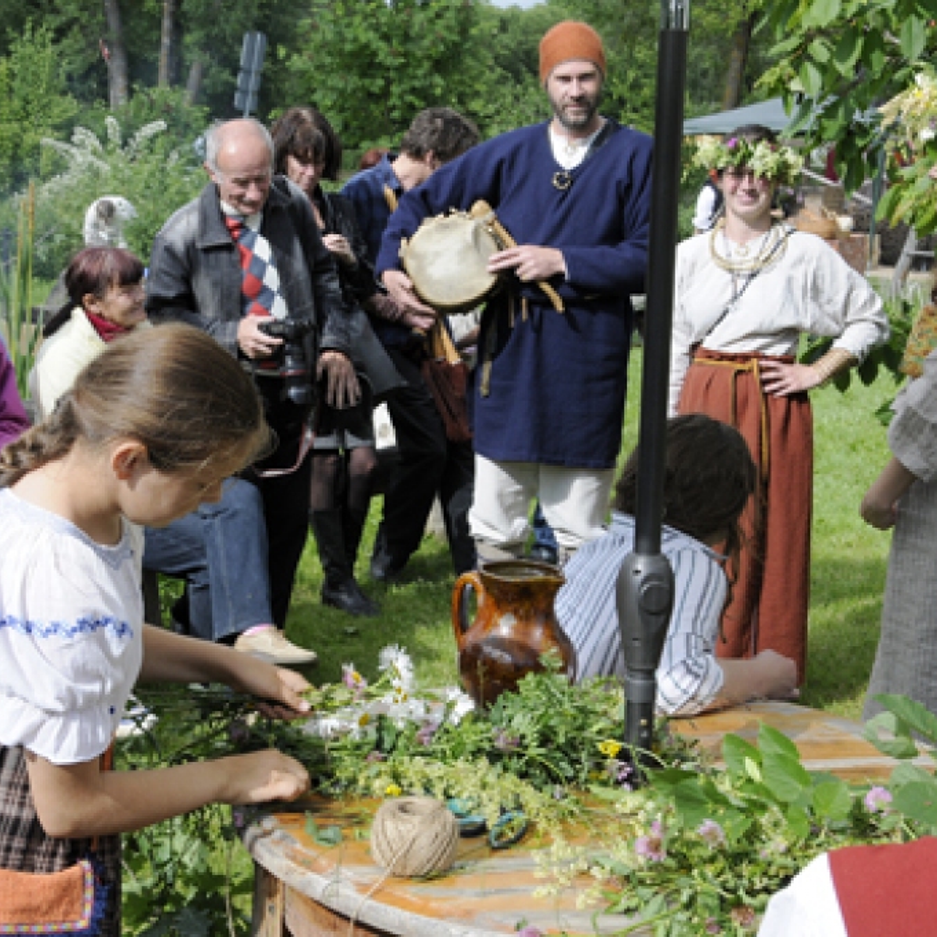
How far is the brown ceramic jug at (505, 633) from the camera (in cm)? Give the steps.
Endpoints: (494, 561), (494, 701)
Actual size ≈ 23.7 cm
Size in pixels = 701 - 561 = 140 px
Focal length ≈ 1460 px
Distance = focal length * actual size / size in pixels = 1460 * 23.7 / 140 = 247.2 cm
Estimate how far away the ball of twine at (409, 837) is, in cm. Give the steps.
Endpoints: (369, 839), (459, 839)
Actual size ≈ 12.2 cm
Size in pixels = 459 - 369 = 90 px
Distance = focal length * actual size / size in pixels = 1460 * 12.2 / 90 = 197.9 cm
